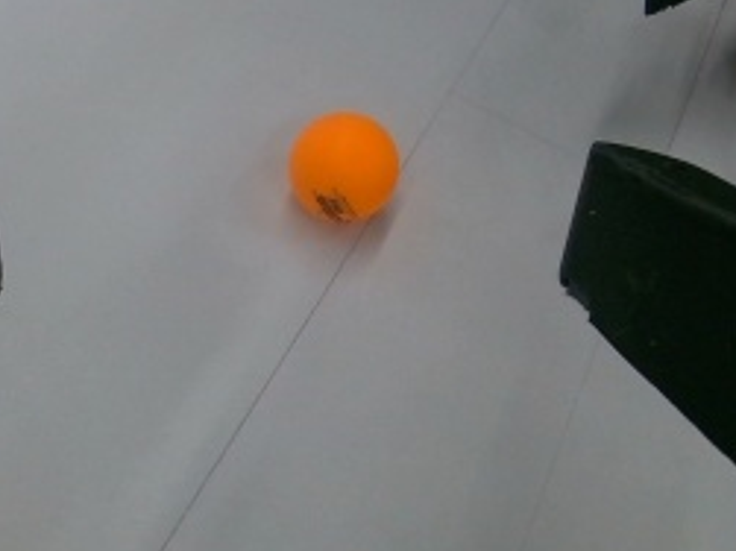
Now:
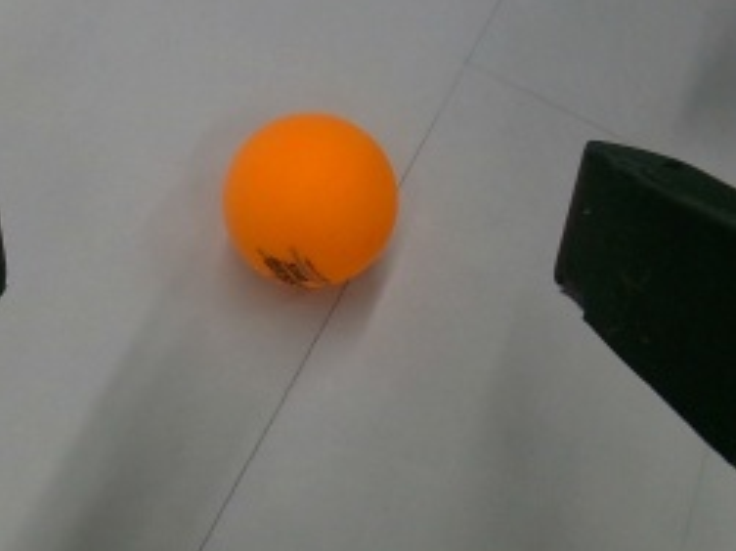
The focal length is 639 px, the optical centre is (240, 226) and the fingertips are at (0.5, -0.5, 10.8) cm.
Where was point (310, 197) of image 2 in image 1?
[346, 156]
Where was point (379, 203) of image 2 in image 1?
[388, 165]
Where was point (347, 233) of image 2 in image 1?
[368, 182]
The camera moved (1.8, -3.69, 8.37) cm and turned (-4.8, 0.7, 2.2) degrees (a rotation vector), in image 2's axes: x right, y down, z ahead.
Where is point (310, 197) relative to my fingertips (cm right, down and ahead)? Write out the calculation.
In image 1: (346, 156)
Lens distortion: small
With the camera's turn undone = (346, 156) rotated by (4.8, -0.7, -2.2) degrees = (335, 97)
Parallax in y = 97 - 197 = -100 px
Pixels from centre = 97 - 226 = -129 px
Depth = (focal length * move down - pixels from centre * move ahead) / parallax = (639 * (-3.69) - (-129) * 8.37) / (-100) = (-2357.91 - (-1079.73)) / (-100) = -1278.18 / (-100) = 12.8 cm
Right of the camera = (x - centre x) * depth / focal length = (310 - 240) * 12.8 / 639 = 1.4 cm
Down from the camera = (y - centre y) * depth / focal length = (197 - 226) * 12.8 / 639 = -0.6 cm
From the fingertips = (right, down, depth) - fingertips = (1.4, -0.6, 12.8) - (0.5, -0.5, 10.8) = (0.9, -0.1, 2.0) cm
Would the fingertips close on that exact spot? no
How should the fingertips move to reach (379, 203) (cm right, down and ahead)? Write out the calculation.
In image 1: (388, 165)
Lens distortion: small
With the camera's turn undone = (388, 165) rotated by (4.8, -0.7, -2.2) degrees = (378, 105)
Parallax in y = 105 - 203 = -98 px
Pixels from centre = 105 - 226 = -121 px
Depth = (focal length * move down - pixels from centre * move ahead) / parallax = (639 * (-3.69) - (-121) * 8.37) / (-98) = (-2357.91 - (-1012.77)) / (-98) = -1345.14 / (-98) = 13.7 cm
Right of the camera = (x - centre x) * depth / focal length = (379 - 240) * 13.7 / 639 = 3.0 cm
Down from the camera = (y - centre y) * depth / focal length = (203 - 226) * 13.7 / 639 = -0.5 cm
From the fingertips = (right, down, depth) - fingertips = (3.0, -0.5, 13.7) - (0.5, -0.5, 10.8) = (2.5, 0.0, 2.9) cm
Would the fingertips close on that exact spot? no
